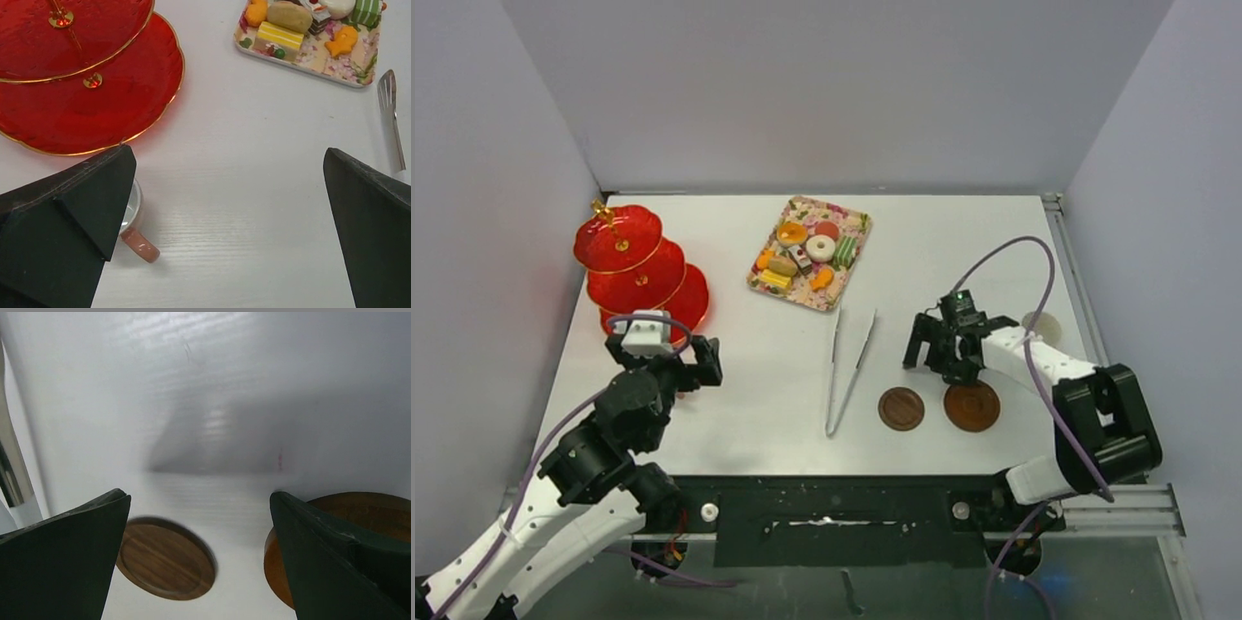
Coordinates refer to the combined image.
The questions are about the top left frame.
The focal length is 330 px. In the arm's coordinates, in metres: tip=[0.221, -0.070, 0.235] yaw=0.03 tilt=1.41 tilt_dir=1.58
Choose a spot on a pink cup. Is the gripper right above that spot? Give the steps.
Pink cup: pixel (141, 245)
Where the gripper would land: (212, 237)
Gap right in the image: about -0.062 m
Gap up in the image: about -0.019 m
Image right, in the arm's axes = (cos(yaw), sin(yaw)) = (cos(0.03), sin(0.03)) = (1.000, 0.030)
Image up, in the arm's axes = (-sin(yaw), cos(yaw)) = (-0.030, 1.000)
Move = gap right * image right + gap up * image up = -0.062 * (1.000, 0.030) + (-0.019) * (-0.030, 1.000) = (-0.061, -0.021) m
Goal = tip + move = (0.221, -0.070) + (-0.061, -0.021) = (0.160, -0.091) m
Distance to move = sqrt((-0.061)^2 + (-0.021)^2) = 0.065 m
Lined up (within 0.02 m)? 0.065 >= 0.02, so no
